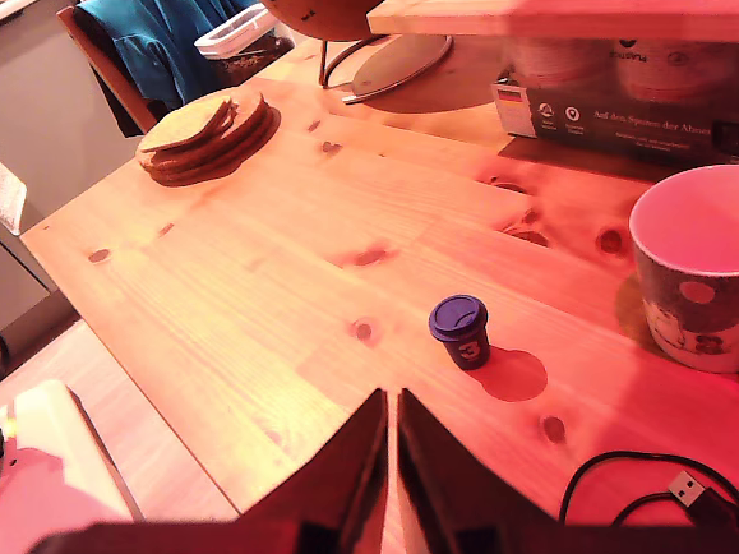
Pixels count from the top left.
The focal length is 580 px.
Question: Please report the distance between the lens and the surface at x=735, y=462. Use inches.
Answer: 11.0 inches.

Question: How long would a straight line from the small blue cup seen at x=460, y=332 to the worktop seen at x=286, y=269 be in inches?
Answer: 9.1 inches.

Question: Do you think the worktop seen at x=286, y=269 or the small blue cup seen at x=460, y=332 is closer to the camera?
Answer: The small blue cup.

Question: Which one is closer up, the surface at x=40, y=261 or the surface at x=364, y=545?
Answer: The surface at x=364, y=545.

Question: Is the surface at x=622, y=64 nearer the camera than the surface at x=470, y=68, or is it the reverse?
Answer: The surface at x=622, y=64.

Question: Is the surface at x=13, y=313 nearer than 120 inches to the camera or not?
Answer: Yes.

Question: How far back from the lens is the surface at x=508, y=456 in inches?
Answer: 12.7 inches.

